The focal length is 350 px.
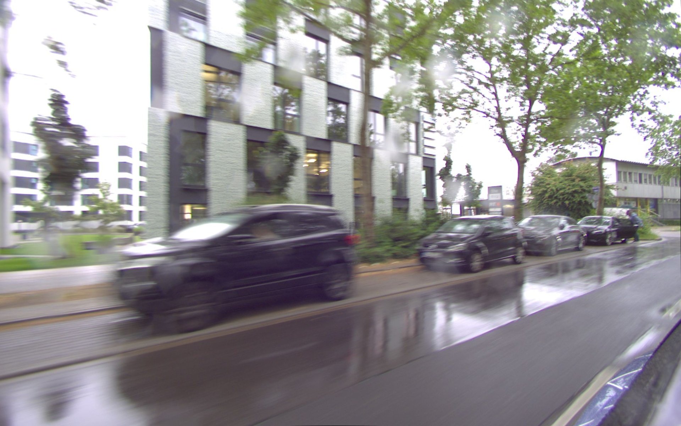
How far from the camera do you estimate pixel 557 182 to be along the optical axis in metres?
41.7

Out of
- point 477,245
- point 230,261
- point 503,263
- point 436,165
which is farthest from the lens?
point 436,165

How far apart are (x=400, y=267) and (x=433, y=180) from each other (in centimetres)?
2273

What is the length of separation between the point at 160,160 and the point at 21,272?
8.10 metres

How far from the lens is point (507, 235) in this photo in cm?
991

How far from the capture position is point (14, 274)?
30.2 ft

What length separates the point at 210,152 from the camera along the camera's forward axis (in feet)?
59.5

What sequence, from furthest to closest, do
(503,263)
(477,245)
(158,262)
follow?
(503,263) > (477,245) > (158,262)

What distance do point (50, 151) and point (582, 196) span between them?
4785 centimetres

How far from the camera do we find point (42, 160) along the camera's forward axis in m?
11.2

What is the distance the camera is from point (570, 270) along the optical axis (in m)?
9.39

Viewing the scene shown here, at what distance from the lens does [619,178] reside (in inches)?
1872

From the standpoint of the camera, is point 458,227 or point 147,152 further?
point 147,152

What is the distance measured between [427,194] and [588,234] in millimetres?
14342

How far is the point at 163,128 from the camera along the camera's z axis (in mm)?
16726

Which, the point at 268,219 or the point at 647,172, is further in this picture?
the point at 647,172

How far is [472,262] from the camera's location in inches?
349

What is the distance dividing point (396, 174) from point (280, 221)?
25.9 meters

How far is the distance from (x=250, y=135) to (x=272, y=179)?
3.52m

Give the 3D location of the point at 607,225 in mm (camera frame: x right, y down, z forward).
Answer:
(12992, 773, 16825)

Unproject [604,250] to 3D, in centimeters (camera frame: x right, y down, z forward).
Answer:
(1096, 164, 1436)

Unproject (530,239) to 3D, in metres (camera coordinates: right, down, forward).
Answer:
(6.95, 1.03, 12.59)

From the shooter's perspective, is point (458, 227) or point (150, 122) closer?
point (458, 227)
